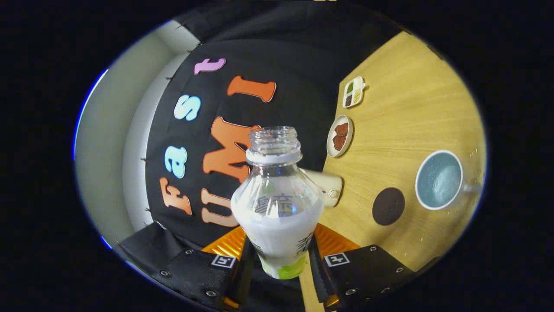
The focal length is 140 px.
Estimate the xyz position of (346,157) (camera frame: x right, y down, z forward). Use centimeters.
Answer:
(23.9, -1.9, 47.7)

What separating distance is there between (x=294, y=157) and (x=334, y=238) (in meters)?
0.09

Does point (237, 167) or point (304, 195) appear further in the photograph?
point (237, 167)

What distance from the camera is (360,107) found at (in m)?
0.43

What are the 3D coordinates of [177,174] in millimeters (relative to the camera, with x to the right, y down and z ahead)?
(-666, 98, 737)

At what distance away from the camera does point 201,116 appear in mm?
707

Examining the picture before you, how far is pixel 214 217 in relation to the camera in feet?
2.49

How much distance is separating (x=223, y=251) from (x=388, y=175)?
0.36 m

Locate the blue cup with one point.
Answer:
(439, 179)

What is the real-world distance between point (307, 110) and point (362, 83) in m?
0.35

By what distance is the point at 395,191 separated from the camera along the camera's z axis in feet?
0.76

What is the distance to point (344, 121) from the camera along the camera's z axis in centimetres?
52.1

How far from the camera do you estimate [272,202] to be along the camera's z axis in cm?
7.6

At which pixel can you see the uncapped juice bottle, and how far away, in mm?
[277,208], 74 mm

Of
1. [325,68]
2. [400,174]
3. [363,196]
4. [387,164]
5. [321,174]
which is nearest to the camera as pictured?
[400,174]

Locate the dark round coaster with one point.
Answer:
(388, 206)

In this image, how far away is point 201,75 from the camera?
68.4 centimetres

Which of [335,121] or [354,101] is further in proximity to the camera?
[335,121]

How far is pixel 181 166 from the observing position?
28.82 inches

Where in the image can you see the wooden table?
(410, 117)

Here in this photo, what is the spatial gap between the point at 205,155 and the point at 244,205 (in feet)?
2.51
